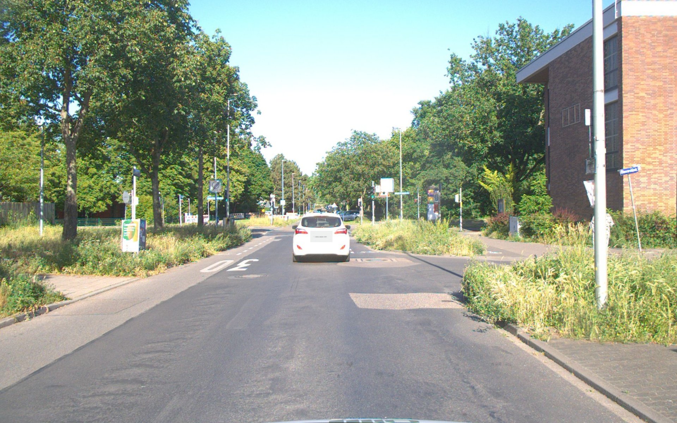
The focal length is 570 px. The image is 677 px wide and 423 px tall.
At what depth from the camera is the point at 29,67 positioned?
44.2 ft

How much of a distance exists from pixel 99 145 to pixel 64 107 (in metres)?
8.15

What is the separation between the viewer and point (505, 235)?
91.9 feet

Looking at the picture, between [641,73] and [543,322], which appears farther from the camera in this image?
[641,73]

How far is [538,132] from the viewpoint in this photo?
136 feet

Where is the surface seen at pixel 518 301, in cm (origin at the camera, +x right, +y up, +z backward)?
(232, -118, -757)

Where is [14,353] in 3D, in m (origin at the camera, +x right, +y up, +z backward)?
(-3.73, -1.57, -6.45)

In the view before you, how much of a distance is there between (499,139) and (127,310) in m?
35.9

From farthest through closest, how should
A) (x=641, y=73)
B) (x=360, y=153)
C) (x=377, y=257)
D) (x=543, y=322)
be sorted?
(x=360, y=153) > (x=641, y=73) > (x=377, y=257) > (x=543, y=322)

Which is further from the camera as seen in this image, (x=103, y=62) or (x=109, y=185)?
(x=109, y=185)

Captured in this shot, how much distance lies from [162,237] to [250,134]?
16.3 meters

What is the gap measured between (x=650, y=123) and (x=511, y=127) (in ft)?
53.6

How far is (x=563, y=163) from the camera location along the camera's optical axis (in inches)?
1243

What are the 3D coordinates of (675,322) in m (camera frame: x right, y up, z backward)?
(3.81, -1.25, -6.55)

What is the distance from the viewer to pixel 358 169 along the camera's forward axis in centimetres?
7145

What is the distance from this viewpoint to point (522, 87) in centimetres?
4298

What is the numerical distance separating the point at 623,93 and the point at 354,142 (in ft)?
170

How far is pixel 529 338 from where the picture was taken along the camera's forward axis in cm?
691

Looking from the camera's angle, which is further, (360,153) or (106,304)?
(360,153)

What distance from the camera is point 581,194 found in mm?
29449

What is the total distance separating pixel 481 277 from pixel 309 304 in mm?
2765

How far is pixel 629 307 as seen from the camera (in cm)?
671

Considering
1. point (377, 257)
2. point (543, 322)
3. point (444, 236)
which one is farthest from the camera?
point (444, 236)
